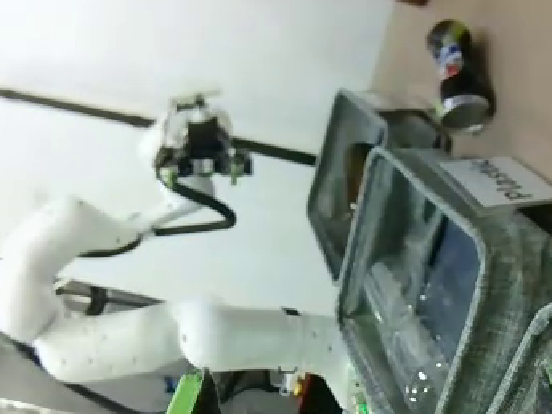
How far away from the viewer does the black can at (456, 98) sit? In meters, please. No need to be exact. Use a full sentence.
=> Seen from the camera, the black can at (456, 98) lies at a depth of 0.57 meters.
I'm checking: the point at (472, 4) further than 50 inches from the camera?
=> Nope
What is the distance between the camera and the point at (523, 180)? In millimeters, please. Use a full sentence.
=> The range from the camera to the point at (523, 180) is 467 millimeters.
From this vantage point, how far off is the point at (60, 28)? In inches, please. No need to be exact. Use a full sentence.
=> From where the picture was taken, the point at (60, 28) is about 53 inches away.
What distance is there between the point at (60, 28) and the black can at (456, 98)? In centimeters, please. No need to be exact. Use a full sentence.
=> From the point at (60, 28) to the black can at (456, 98) it is 111 centimeters.
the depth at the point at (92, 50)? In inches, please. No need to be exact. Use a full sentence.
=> The camera sees the point at (92, 50) at a depth of 54 inches.
